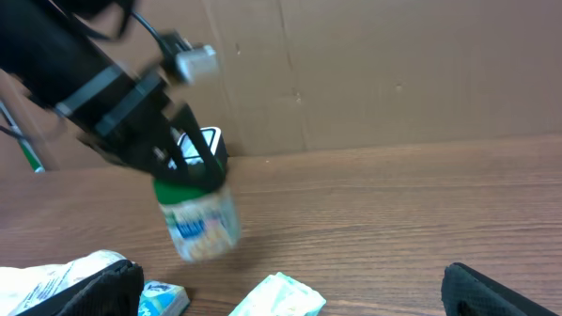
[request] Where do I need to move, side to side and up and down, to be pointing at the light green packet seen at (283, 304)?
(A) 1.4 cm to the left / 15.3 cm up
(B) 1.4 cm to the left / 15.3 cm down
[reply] (B) 1.4 cm to the left / 15.3 cm down
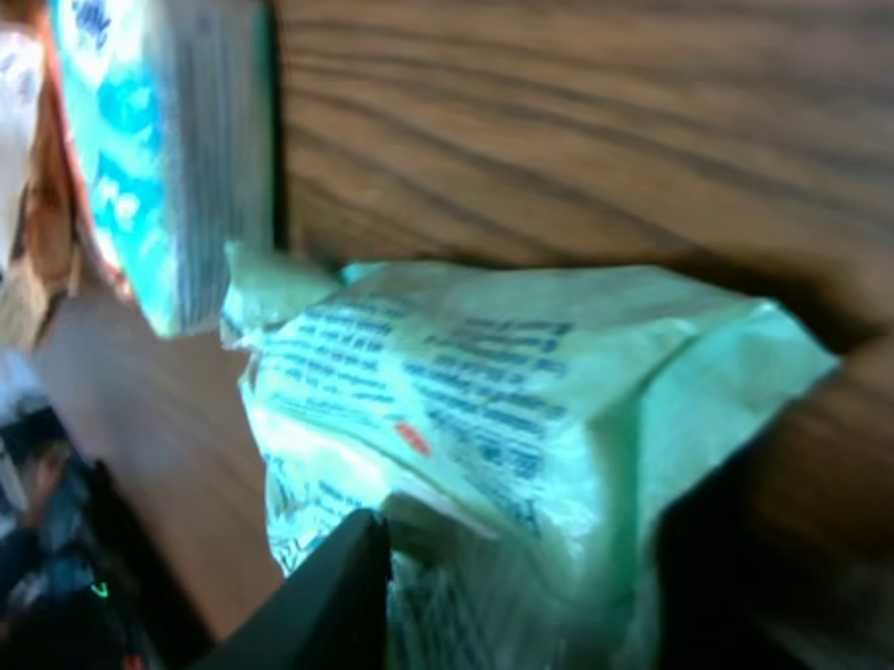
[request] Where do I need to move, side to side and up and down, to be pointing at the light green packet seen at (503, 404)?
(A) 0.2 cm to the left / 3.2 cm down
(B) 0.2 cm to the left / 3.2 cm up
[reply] (B) 0.2 cm to the left / 3.2 cm up
